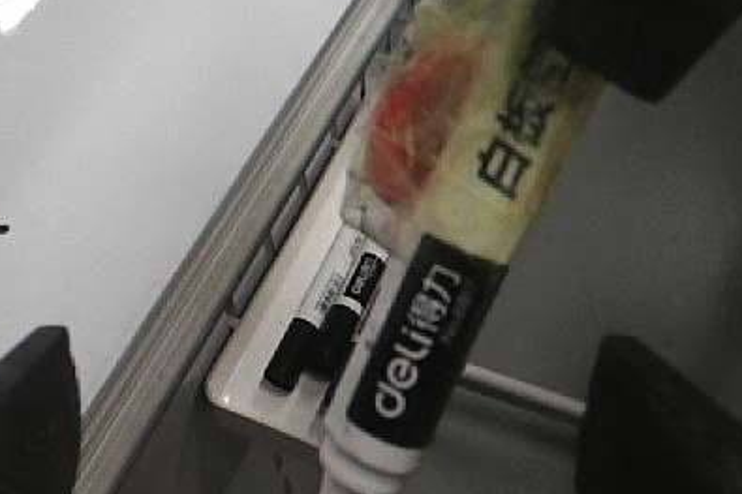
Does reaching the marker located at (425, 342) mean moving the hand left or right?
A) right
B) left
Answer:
A
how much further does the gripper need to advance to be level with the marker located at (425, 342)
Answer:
16 millimeters
